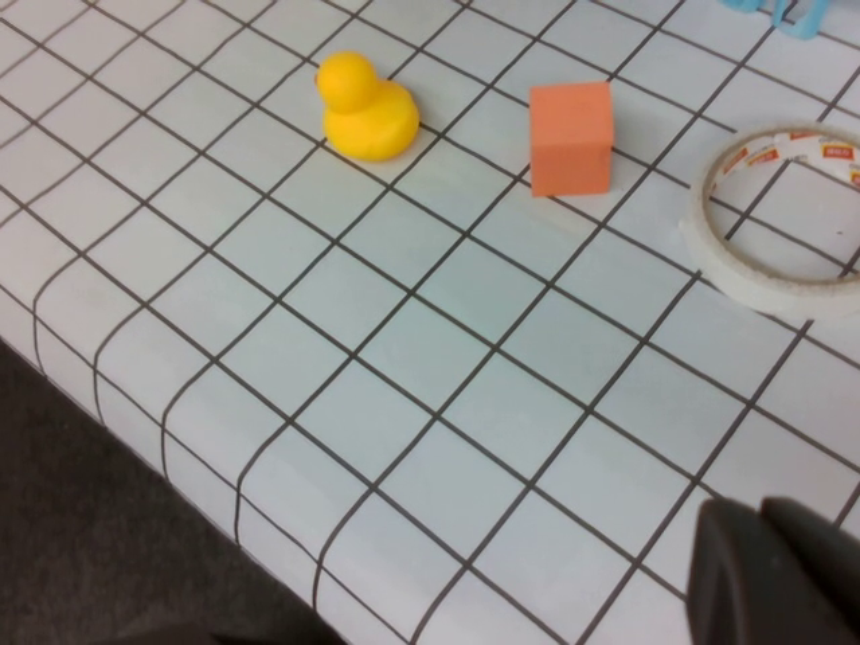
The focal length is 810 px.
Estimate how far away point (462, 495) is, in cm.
32.1
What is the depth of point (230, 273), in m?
0.387
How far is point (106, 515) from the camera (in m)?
1.203
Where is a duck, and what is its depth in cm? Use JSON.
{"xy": [366, 109], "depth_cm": 39.5}
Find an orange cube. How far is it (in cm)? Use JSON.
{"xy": [571, 135], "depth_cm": 35.5}
